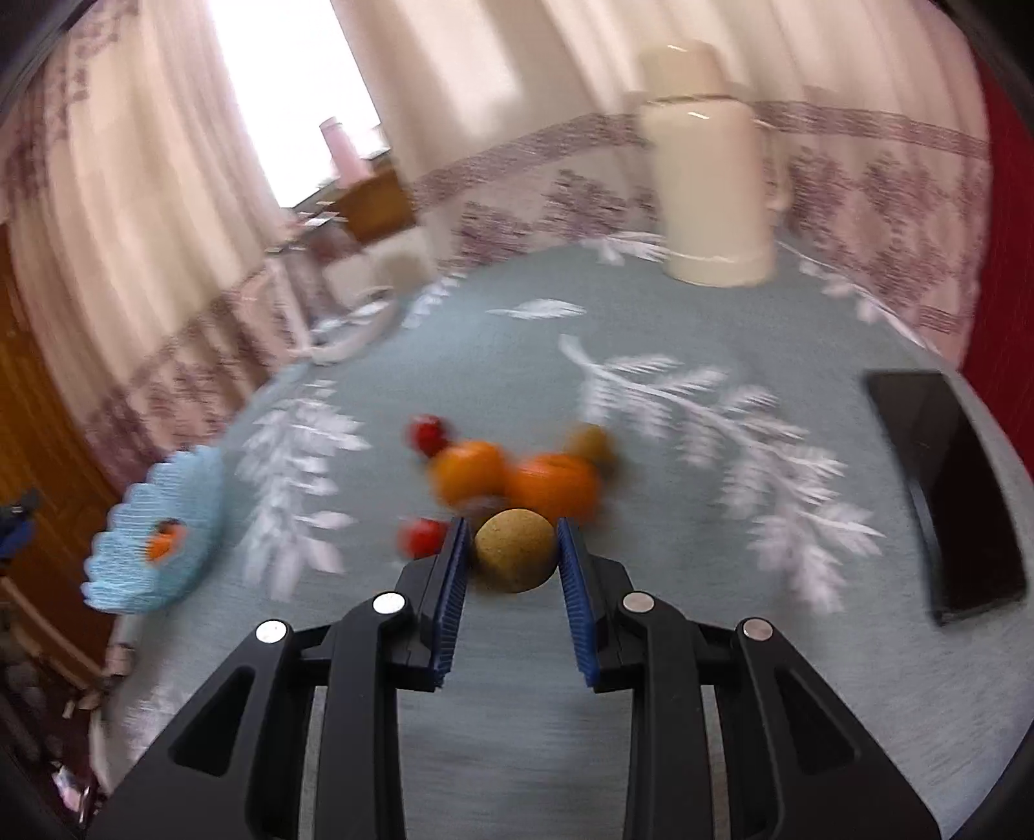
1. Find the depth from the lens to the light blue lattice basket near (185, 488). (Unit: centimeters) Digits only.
33.0
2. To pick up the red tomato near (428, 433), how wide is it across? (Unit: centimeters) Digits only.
2.8
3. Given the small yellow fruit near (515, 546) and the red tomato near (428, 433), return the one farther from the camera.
red tomato
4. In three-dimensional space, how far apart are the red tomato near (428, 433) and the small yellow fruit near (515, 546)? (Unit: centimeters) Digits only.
16.9
